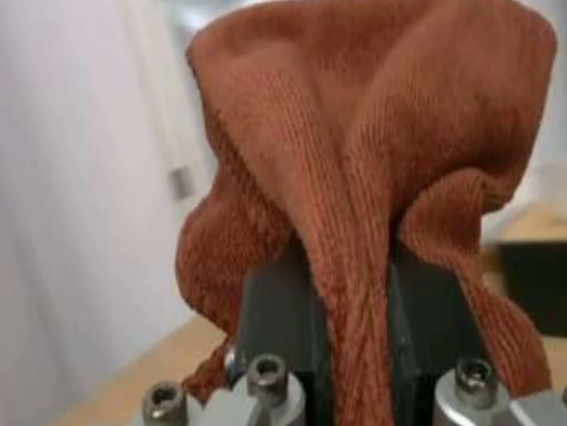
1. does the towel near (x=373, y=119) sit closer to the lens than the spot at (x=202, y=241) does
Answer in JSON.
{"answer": true}
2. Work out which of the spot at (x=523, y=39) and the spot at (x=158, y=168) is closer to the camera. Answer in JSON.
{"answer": "spot at (x=523, y=39)"}
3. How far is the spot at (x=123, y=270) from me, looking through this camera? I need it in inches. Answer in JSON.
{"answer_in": 37.0}
